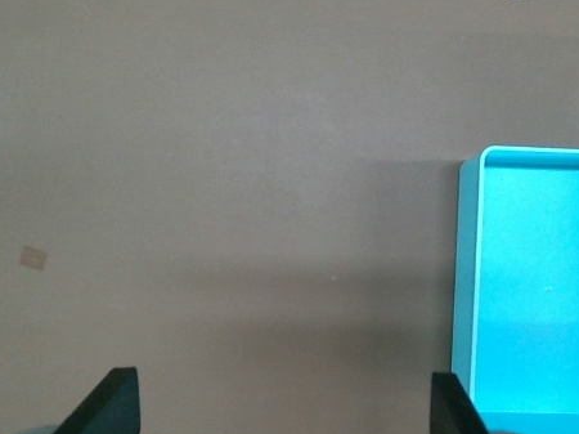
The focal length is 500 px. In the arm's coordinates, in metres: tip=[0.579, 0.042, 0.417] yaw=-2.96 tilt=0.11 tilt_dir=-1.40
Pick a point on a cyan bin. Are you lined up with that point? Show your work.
Cyan bin: at (467, 278)
Spot straight below the gripper: (309, 252)
Error right in the image: about 0.163 m
Error up in the image: about -0.023 m
Image right, in the arm's axes = (cos(yaw), sin(yaw)) = (cos(-2.96), sin(-2.96)) = (-0.984, -0.181)
Image up, in the arm's axes = (-sin(yaw), cos(yaw)) = (0.181, -0.984)
Move = error right * image right + error up * image up = 0.163 * (-0.984, -0.181) + (-0.023) * (0.181, -0.984) = (-0.165, -0.007) m
Goal = tip + move = (0.579, 0.042) + (-0.165, -0.007) = (0.414, 0.035) m
Distance to move = sqrt((-0.165)^2 + (-0.007)^2) = 0.165 m
Lined up (within 0.02 m)? 0.165 >= 0.02, so no
